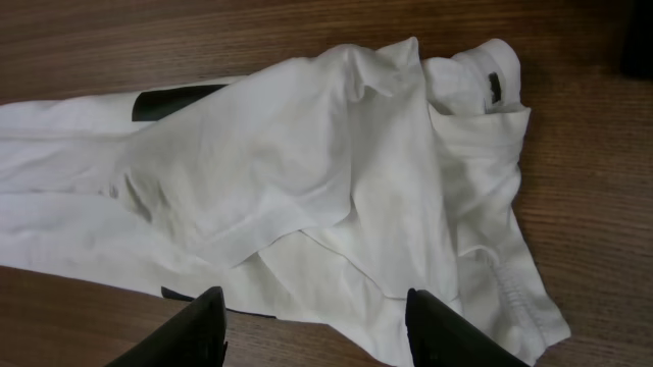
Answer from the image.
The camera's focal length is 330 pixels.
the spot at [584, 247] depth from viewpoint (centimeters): 16
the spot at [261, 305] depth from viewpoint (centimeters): 20
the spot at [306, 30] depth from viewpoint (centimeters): 20
